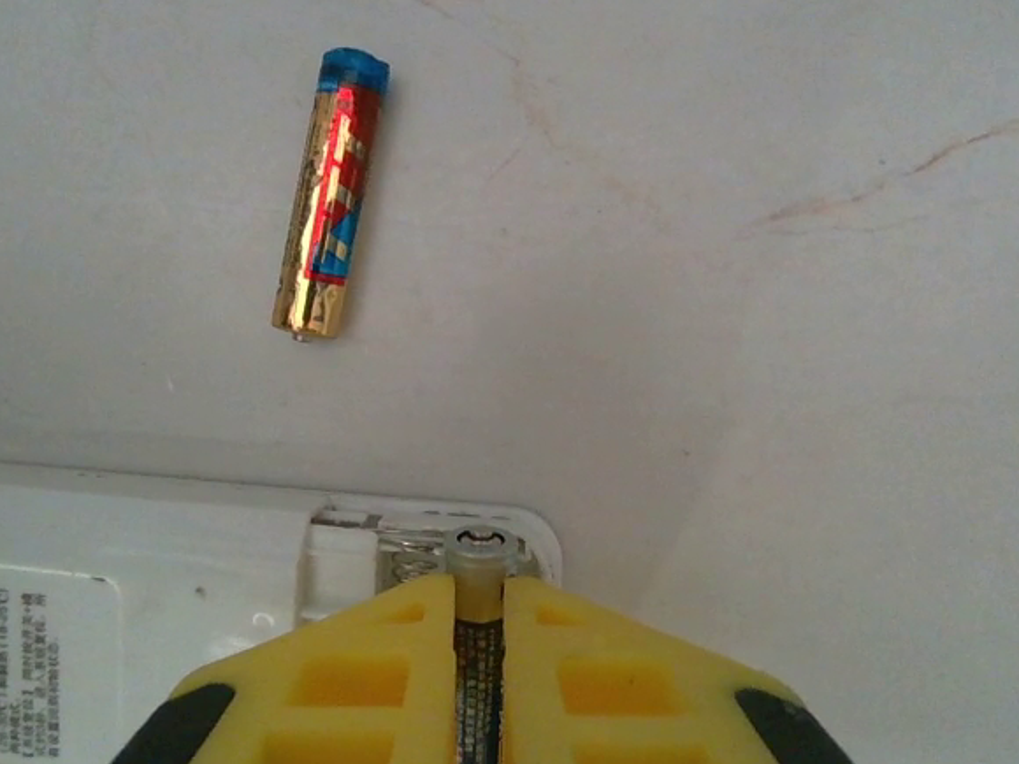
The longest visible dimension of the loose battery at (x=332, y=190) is 42 millimetres.
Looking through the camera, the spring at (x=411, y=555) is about 94 millimetres away.
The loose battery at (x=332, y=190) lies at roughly 99 millimetres from the camera.
